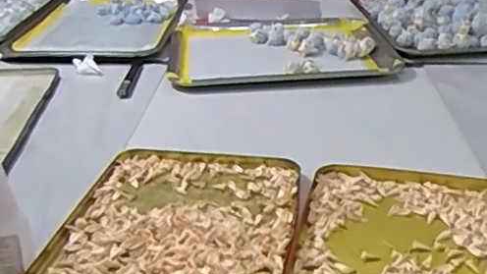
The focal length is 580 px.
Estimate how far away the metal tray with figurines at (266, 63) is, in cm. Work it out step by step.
Edges: (169, 58), (394, 49)
Actual span ≈ 36.9 cm
Span in pixels = √((394 − 169)² + (58 − 49)²) = 225 px
Distance = focal length × actual span / span in pixels = 580 × 36.9 / 225 = 95.1 cm
